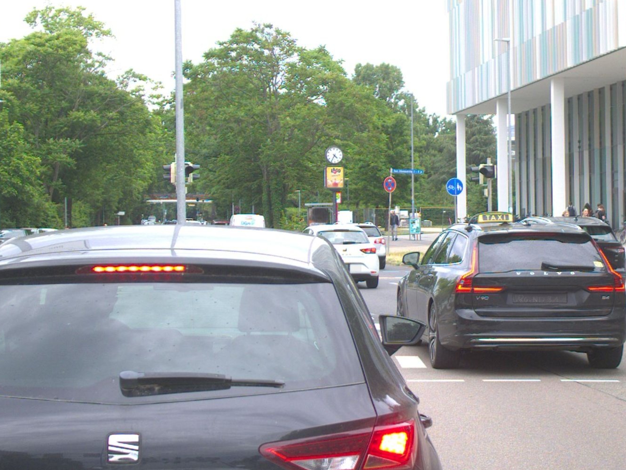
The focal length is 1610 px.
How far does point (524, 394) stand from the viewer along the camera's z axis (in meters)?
13.6

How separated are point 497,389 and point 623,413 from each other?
2.08 meters

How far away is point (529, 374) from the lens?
15.6 m

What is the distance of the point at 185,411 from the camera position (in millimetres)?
4214

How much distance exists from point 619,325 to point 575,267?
642 millimetres

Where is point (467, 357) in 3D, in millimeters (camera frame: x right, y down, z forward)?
(1447, 1140, 15121)

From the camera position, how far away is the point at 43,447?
13.3 feet

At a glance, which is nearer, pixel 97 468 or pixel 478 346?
pixel 97 468

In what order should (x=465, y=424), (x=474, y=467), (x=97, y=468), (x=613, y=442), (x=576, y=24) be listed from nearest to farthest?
1. (x=97, y=468)
2. (x=474, y=467)
3. (x=613, y=442)
4. (x=465, y=424)
5. (x=576, y=24)

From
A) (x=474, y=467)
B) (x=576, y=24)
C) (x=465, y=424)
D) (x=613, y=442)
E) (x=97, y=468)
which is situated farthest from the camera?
(x=576, y=24)

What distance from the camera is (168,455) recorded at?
4.03 m

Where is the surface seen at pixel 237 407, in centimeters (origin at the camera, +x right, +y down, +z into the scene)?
(-20, 44, 417)

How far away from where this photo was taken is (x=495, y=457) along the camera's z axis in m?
10.1

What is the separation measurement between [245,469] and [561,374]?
11.8m

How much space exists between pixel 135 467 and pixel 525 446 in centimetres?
677

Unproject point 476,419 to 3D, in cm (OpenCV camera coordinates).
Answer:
(121, 136, 1196)

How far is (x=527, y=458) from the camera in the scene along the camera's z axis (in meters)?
10.1

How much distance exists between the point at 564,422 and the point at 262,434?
8.00 m

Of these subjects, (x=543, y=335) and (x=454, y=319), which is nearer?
(x=543, y=335)

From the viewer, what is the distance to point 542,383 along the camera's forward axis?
14.6 meters

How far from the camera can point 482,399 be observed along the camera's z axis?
43.9 feet

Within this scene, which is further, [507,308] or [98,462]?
[507,308]

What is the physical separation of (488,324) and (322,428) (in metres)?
10.5
